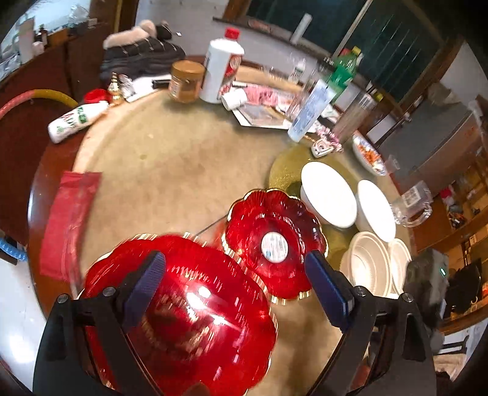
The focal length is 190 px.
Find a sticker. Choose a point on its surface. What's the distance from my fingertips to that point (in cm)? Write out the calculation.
Where the fingertips would meet: pixel (234, 248), depth ≈ 13.1 cm
Sticker: pixel (274, 243), depth ≈ 26.4 cm
Forward = object depth - fingertip depth = 26.4 - 13.1 = 13.3 cm
Right of the fingertips ≈ 5.8 cm
Down from the fingertips ≈ 2.9 cm
Total distance = √(forward² + right² + down²) = √(13.3² + 5.8² + 2.9²) = 14.8 cm
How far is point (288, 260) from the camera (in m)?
0.257
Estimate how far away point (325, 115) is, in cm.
56.6
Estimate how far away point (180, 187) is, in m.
0.299
